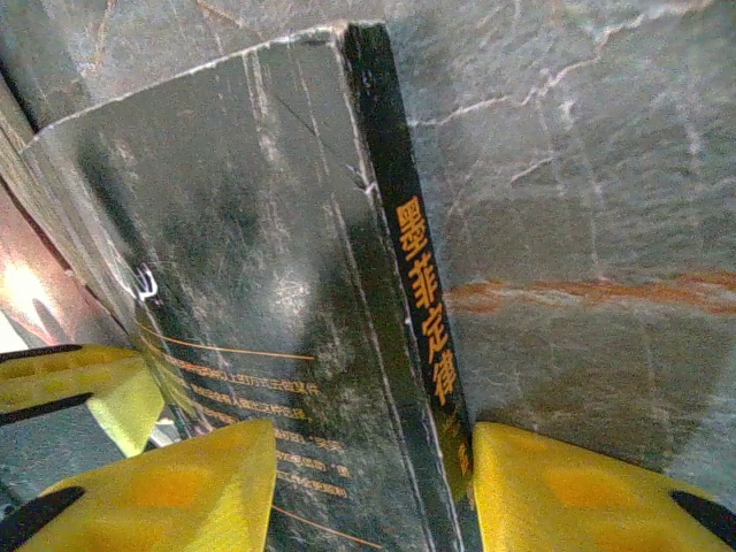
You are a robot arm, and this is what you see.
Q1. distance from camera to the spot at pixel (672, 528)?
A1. 56 mm

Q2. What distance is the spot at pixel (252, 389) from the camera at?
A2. 102 mm

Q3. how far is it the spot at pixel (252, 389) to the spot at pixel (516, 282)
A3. 64 mm

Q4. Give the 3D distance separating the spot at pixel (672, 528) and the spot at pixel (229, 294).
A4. 80 mm

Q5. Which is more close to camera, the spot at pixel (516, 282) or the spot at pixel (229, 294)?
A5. The spot at pixel (516, 282)

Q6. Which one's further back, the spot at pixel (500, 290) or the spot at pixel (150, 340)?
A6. The spot at pixel (150, 340)

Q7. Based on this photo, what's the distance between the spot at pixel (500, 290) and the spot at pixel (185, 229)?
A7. 61 mm

